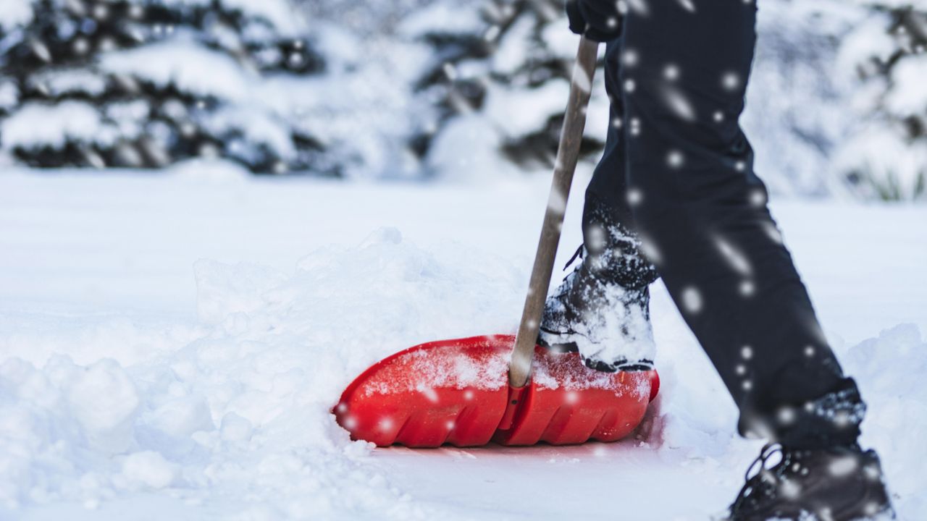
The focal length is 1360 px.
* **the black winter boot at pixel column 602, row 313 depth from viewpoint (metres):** 2.145
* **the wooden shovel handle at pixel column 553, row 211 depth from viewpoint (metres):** 2.054
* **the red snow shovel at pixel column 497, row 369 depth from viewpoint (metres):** 2.175
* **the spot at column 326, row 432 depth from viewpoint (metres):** 2.077
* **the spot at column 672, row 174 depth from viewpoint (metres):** 1.729
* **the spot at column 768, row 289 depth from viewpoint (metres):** 1.702
